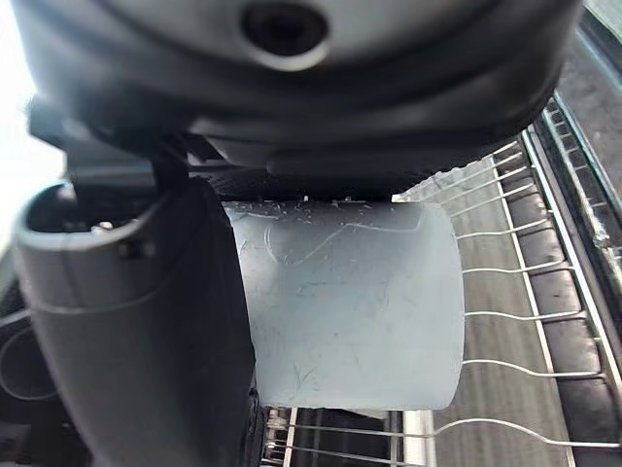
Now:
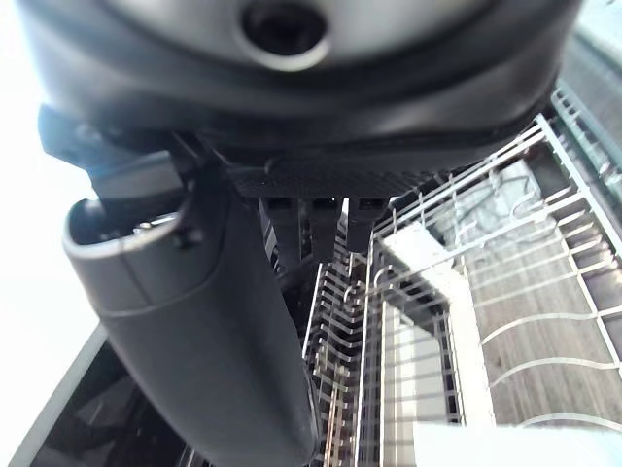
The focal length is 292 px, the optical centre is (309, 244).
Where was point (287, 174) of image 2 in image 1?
on the gripper
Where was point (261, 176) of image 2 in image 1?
on the gripper
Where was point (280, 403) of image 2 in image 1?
on the gripper
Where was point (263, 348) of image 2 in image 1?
on the gripper
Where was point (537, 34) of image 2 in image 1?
on the gripper
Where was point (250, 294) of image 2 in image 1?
on the gripper
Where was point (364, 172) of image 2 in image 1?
on the gripper
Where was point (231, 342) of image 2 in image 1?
on the gripper
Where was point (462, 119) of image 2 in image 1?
on the gripper
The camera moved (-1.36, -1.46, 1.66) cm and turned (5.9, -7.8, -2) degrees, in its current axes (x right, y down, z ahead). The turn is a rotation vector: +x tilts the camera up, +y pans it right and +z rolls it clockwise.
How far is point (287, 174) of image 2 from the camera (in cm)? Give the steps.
Same point in image 1: it moves with the camera, so can't triangulate
Depth ≈ 7.1 cm
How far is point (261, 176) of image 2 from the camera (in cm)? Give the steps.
Same point in image 1: it moves with the camera, so can't triangulate
Depth ≈ 7.1 cm
